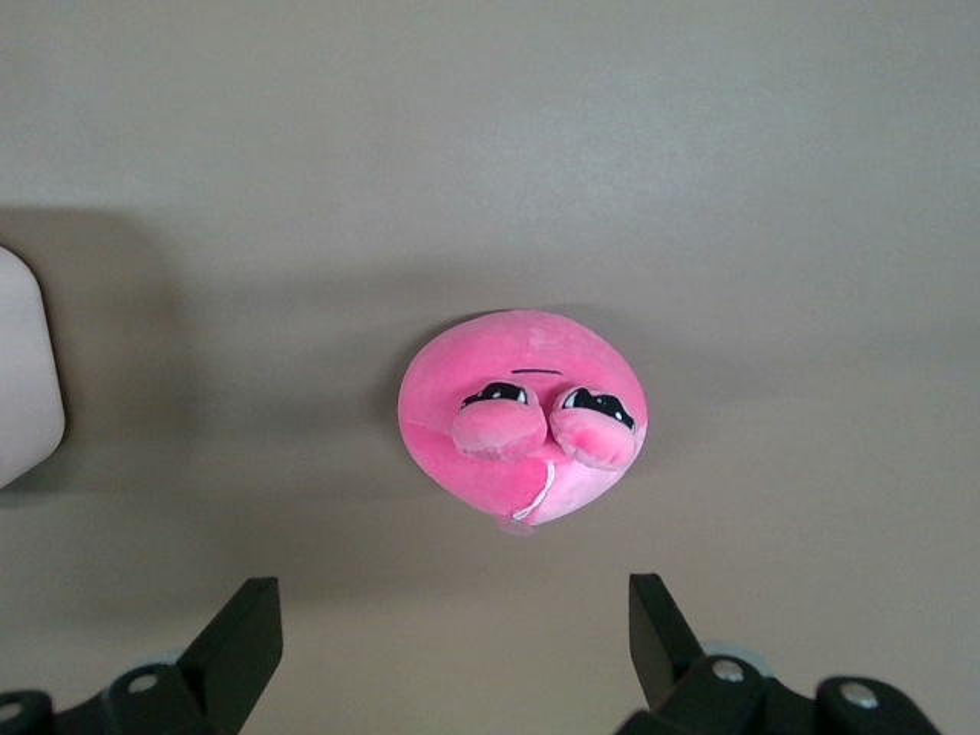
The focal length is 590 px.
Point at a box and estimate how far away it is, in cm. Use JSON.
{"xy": [22, 368], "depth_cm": 44.7}
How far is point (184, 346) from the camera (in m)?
0.505
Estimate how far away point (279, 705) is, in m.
0.602
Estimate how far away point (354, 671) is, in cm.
59.1
